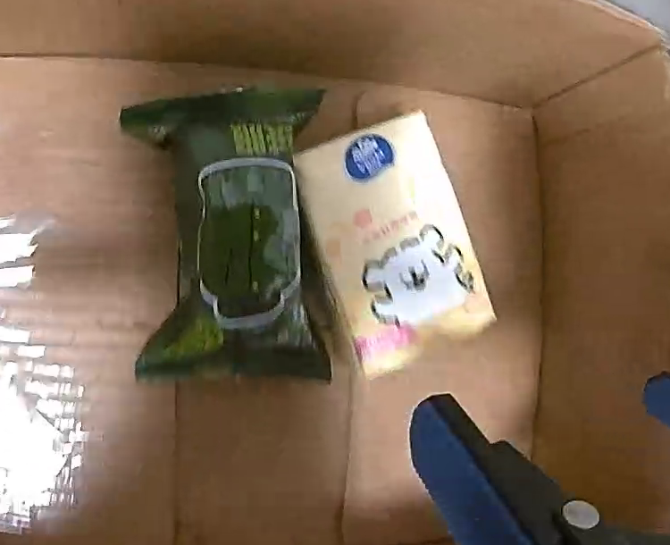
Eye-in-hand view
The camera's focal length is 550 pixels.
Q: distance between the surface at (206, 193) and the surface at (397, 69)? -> ~0.119 m.
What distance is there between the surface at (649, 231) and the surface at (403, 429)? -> ~0.150 m.
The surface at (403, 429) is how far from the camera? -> ~0.259 m.
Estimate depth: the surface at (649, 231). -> ~0.228 m.
